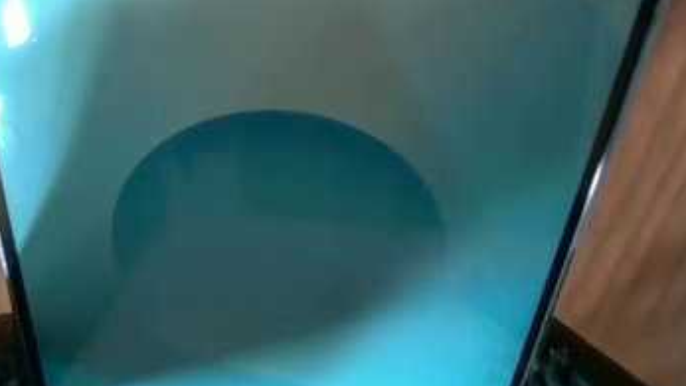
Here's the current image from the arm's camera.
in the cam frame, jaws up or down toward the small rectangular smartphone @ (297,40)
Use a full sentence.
For the jaws to point directly at the small rectangular smartphone, the camera frame direction is up.
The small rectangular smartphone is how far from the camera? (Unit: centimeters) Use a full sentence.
The z-distance from the camera to the small rectangular smartphone is 6.7 cm.
